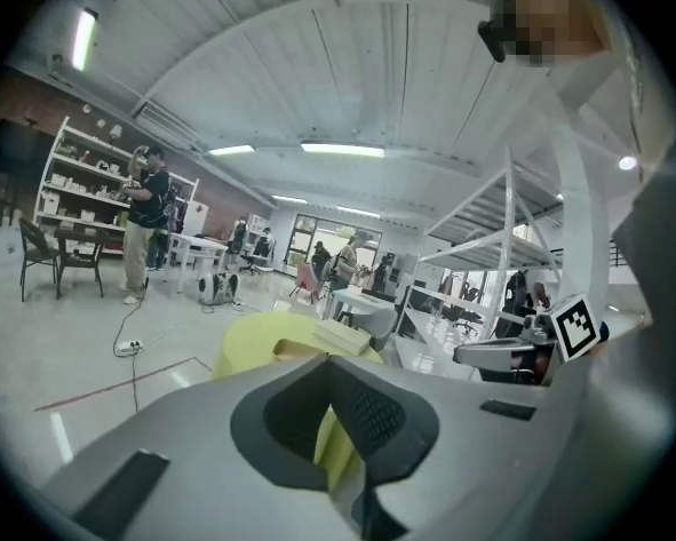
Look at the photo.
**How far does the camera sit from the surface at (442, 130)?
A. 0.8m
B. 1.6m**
B

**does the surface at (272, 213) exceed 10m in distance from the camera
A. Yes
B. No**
B

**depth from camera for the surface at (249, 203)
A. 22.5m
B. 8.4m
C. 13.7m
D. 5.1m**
D

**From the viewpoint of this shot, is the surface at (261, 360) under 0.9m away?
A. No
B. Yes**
B

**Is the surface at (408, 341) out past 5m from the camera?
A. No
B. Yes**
A

